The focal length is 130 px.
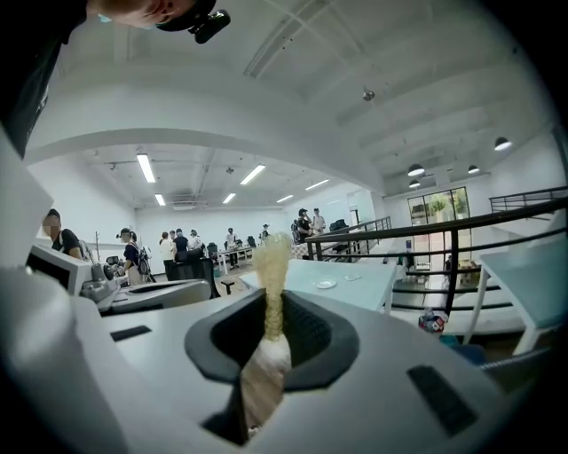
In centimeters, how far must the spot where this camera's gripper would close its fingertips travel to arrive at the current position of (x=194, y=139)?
148.5

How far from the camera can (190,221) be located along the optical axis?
5007mm

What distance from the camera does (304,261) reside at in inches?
62.65

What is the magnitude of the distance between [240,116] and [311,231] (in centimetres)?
286.9

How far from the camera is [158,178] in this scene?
3.20 meters

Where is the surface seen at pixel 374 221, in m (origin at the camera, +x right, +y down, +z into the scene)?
(3.018, -0.106, 3.642)

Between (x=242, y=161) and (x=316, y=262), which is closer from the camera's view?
(x=316, y=262)

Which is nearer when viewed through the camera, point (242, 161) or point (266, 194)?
point (242, 161)

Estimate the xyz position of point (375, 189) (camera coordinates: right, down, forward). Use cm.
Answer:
(357.5, -128.7, 413.1)

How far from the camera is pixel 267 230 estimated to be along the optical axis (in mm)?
5982

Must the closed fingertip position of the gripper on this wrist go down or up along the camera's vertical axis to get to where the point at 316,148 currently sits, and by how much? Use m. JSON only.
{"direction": "up", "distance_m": 1.342}

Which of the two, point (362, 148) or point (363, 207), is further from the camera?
point (363, 207)

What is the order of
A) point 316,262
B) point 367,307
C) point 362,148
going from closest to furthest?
point 367,307 < point 316,262 < point 362,148

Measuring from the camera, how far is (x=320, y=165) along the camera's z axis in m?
2.11

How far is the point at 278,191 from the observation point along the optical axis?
5852mm

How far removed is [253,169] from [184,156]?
1.77 metres

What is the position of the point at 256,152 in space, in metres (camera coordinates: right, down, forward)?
(-0.264, -0.885, 1.519)

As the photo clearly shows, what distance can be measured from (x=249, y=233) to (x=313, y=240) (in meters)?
4.61

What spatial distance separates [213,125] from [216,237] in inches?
198.14

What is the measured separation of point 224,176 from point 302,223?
3.16m

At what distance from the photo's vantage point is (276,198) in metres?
5.96

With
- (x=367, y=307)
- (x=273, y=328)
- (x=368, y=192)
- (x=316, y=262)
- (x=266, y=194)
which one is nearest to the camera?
(x=273, y=328)

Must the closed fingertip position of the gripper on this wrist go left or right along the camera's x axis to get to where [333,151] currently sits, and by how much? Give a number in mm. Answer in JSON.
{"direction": "right", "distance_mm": 1138}

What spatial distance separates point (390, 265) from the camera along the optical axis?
0.84 meters

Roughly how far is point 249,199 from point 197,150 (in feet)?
10.98

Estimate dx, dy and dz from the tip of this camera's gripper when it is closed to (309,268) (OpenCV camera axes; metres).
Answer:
(0.325, 0.386, 1.176)

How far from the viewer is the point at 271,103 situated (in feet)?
5.04
